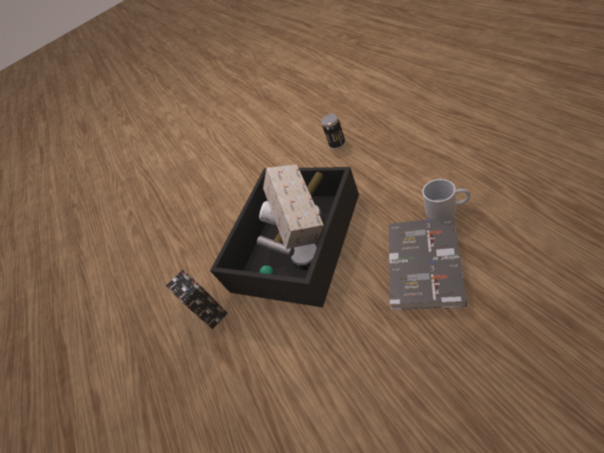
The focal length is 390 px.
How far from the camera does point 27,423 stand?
3.537 ft

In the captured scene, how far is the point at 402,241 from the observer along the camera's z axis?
1.02 metres

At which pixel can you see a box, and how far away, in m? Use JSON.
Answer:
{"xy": [292, 206], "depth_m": 1.002}

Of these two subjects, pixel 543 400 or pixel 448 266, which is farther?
pixel 448 266

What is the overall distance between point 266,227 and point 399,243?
1.462ft

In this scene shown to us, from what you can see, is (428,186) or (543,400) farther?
(428,186)

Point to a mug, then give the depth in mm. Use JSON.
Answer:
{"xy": [441, 193], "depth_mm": 1080}

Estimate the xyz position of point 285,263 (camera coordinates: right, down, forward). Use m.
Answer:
(-0.050, 0.108, 1.136)

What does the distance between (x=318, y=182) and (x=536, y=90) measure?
78.8cm

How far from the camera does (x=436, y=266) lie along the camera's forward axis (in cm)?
94.0

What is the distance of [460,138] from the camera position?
48.31 inches

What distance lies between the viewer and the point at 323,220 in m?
1.19

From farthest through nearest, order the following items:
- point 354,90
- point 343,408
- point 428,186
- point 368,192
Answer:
1. point 354,90
2. point 368,192
3. point 428,186
4. point 343,408

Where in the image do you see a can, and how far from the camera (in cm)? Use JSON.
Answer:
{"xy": [303, 256], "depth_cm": 108.3}

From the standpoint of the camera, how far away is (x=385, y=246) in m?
1.06

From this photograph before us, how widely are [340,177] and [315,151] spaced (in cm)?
30.9

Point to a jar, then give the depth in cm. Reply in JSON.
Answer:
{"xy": [333, 131], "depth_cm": 133.3}

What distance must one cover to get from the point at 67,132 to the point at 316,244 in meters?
2.02

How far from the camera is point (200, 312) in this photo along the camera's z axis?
1017 millimetres

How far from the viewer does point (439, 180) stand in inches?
41.13

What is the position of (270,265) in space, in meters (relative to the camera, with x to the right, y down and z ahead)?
(-0.093, 0.116, 1.149)
